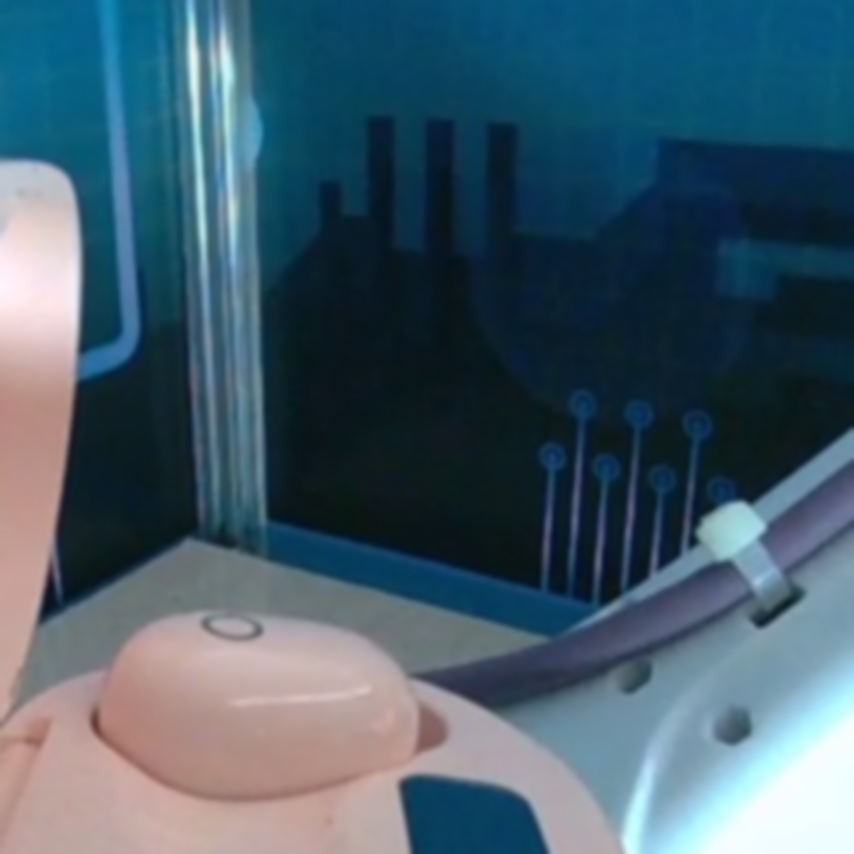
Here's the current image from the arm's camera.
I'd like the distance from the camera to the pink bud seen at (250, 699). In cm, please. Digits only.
8
